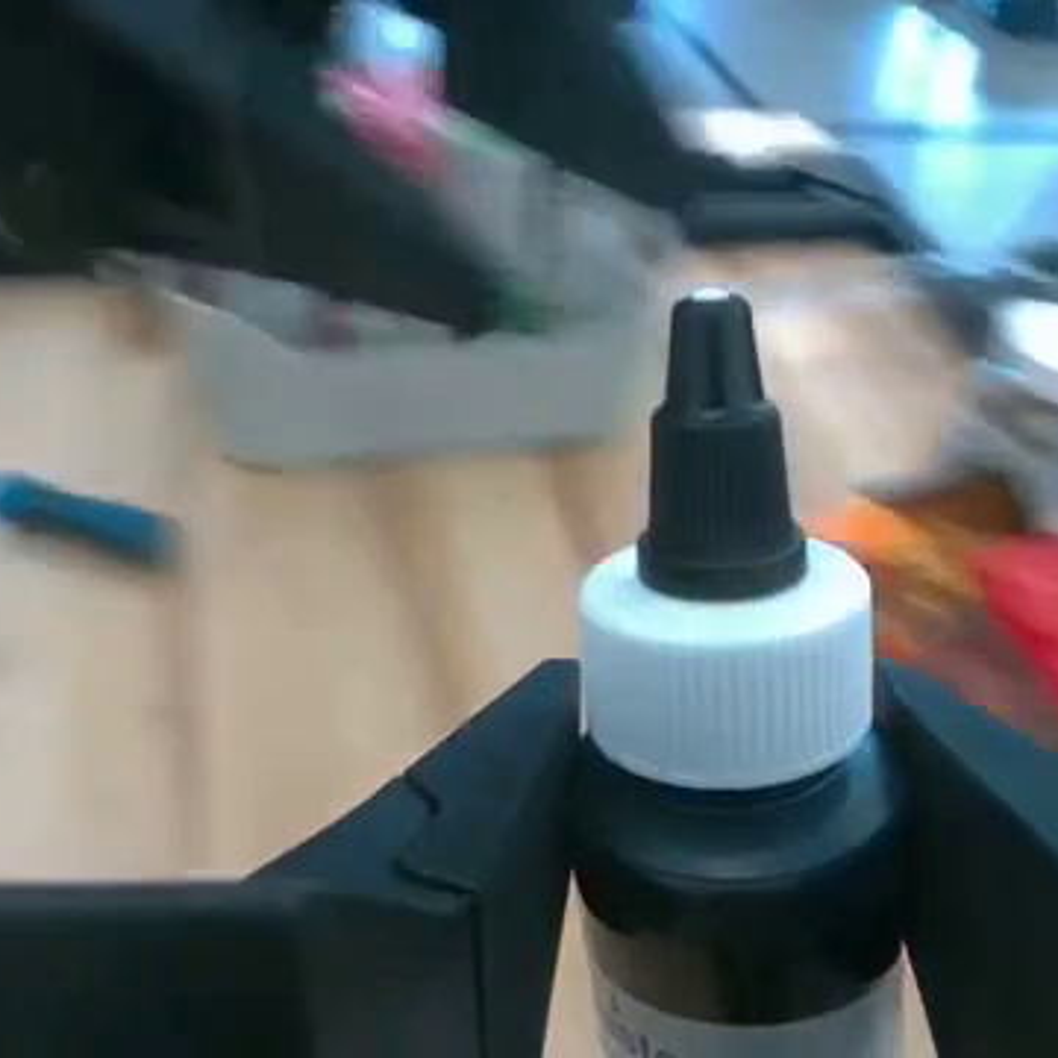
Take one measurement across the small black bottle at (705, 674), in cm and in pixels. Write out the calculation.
Actual span ~ 2.6 cm
Edges: (583, 674), (871, 674)
Span in the image = 871 - 583 = 288 px
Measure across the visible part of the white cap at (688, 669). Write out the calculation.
Actual span ~ 2.6 cm
Edges: (584, 674), (871, 661)
Span in the image = sqrt((871 - 584)**2 + (674 - 661)**2) = 287 px
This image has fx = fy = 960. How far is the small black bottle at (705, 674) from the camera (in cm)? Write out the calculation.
Distance = focal length * actual span / span in the image = 960 * 2.6 / 288 = 8.7 cm
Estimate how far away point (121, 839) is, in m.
0.272
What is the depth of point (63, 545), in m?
0.343
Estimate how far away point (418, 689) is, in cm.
32.2
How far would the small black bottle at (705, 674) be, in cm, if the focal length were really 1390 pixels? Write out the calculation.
Distance = focal length * actual span / span in the image = 1390 * 2.6 / 288 = 12.5 cm
